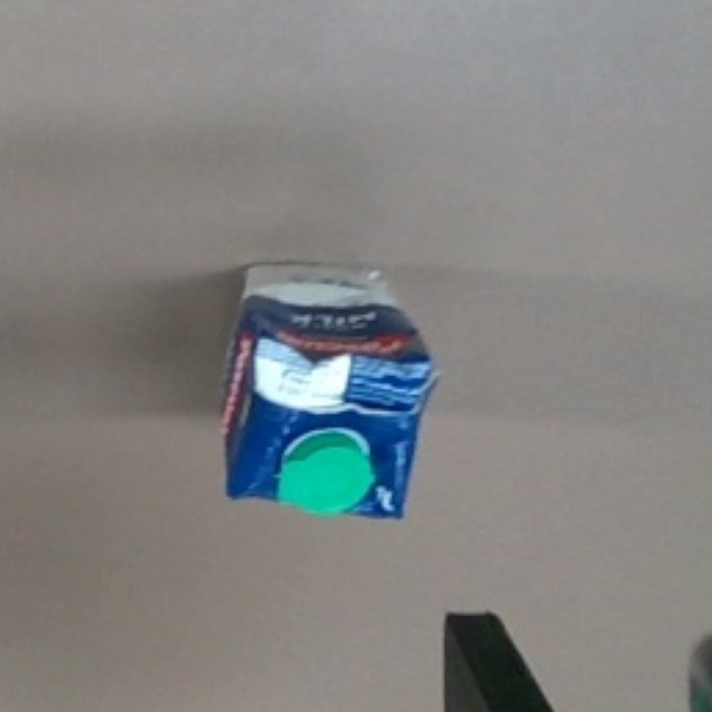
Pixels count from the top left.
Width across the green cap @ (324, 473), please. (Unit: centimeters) 3.4
